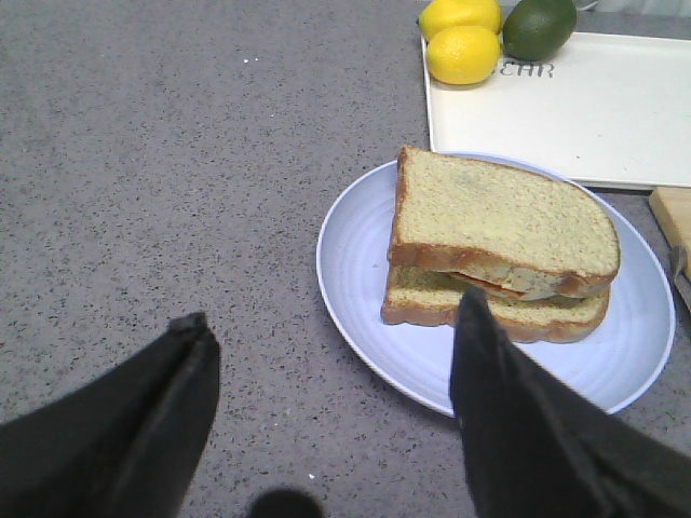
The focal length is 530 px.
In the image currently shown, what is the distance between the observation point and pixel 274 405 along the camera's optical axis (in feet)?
0.983

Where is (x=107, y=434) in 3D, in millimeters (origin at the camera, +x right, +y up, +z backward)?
(-31, -26, -69)

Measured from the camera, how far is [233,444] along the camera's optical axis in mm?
284

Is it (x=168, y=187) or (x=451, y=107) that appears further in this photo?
(x=451, y=107)

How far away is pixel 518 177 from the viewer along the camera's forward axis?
367 millimetres

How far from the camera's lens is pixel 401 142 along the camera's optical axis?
0.478 m

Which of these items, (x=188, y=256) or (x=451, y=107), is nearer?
(x=188, y=256)

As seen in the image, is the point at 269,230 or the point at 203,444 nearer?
the point at 203,444

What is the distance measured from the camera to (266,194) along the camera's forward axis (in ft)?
1.381

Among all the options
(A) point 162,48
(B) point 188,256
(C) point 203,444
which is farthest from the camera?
(A) point 162,48

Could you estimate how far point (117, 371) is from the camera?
8.4 cm

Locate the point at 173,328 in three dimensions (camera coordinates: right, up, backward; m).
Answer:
(-0.032, -0.018, -0.100)

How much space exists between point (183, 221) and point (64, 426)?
340mm

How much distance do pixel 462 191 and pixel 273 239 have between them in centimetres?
14.0

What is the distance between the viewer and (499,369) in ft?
0.309

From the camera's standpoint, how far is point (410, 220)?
312mm

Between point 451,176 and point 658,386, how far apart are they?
0.590ft

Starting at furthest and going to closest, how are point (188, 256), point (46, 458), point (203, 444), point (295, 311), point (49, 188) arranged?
1. point (49, 188)
2. point (188, 256)
3. point (295, 311)
4. point (203, 444)
5. point (46, 458)

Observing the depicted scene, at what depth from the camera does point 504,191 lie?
13.85 inches

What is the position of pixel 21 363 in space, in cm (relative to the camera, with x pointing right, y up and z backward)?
(-19.0, -7.5, -31.2)

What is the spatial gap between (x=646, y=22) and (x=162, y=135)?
0.608 metres

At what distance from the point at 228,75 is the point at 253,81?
0.028 m

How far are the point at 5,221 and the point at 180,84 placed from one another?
215 mm
